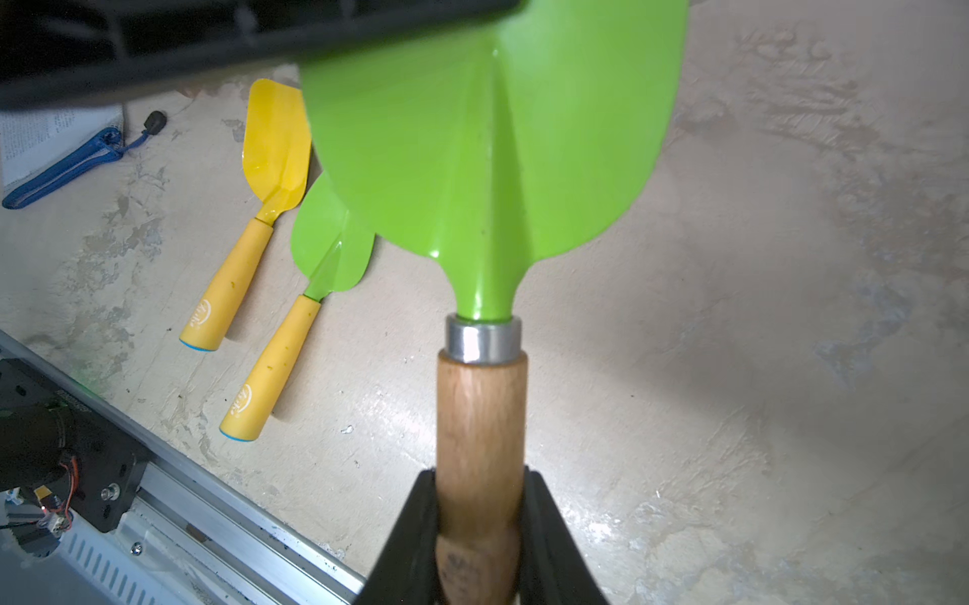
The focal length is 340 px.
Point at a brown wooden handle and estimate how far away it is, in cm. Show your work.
Pixel: (479, 477)
Endpoints: (435, 477), (523, 479)
Apparent span = √((523 − 435)² + (479 − 477)²) = 88 px
Actual span ≈ 2.0 cm
Depth = focal length × actual span / apparent span = 340 × 2.0 / 88 = 7.7 cm
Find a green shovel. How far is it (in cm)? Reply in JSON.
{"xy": [502, 114], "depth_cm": 6.6}
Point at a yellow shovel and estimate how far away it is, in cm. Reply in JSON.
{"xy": [277, 129], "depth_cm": 27.6}
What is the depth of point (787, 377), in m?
0.202
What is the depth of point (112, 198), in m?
0.330
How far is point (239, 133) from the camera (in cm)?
30.5
